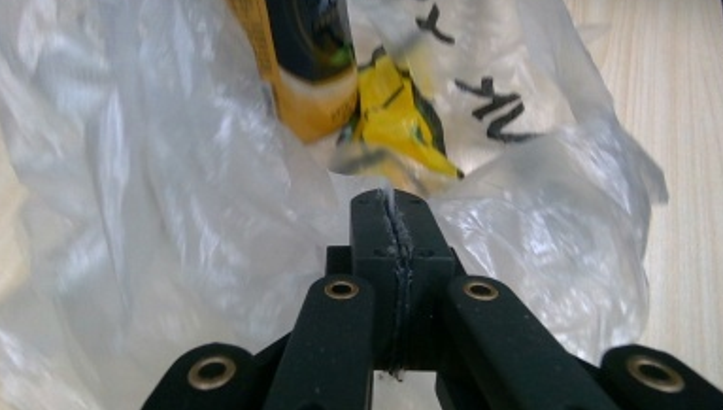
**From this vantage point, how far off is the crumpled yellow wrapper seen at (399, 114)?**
16.6 centimeters

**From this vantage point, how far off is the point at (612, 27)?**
22.3 centimeters

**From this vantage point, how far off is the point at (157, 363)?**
13.7 centimeters

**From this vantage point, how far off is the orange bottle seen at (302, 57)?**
14.0 centimeters

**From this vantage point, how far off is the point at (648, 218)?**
17.3 centimeters

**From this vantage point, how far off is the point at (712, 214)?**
17.4 centimeters

